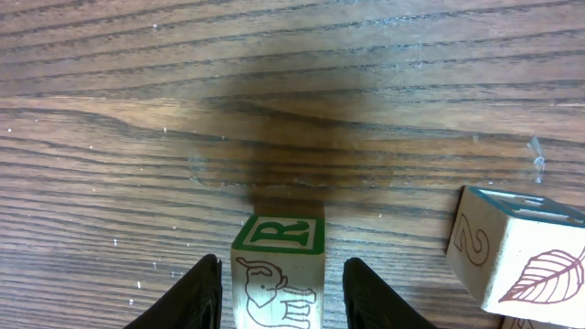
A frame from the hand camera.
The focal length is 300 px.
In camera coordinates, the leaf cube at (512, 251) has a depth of 82 mm.
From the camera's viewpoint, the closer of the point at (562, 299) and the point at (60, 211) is the point at (562, 299).
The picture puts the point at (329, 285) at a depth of 124 mm.
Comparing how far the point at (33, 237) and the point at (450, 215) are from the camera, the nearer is the point at (450, 215).
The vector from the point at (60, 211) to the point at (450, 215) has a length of 165 mm.
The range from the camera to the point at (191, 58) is 110 mm.
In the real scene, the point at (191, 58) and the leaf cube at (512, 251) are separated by 121 mm, point to point.
